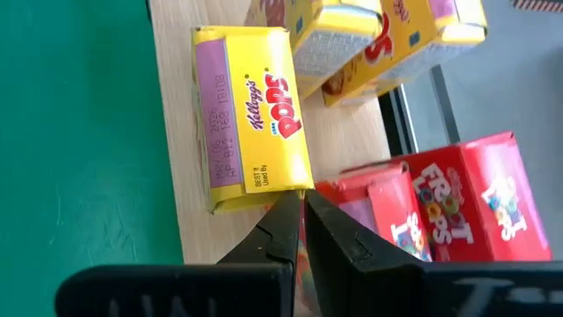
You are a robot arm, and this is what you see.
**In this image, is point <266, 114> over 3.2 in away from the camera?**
yes

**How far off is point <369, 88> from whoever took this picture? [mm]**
224 mm

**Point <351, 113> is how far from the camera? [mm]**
268 mm

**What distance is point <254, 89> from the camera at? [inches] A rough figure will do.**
4 in

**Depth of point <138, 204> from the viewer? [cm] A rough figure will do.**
24 cm

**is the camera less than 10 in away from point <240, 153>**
yes

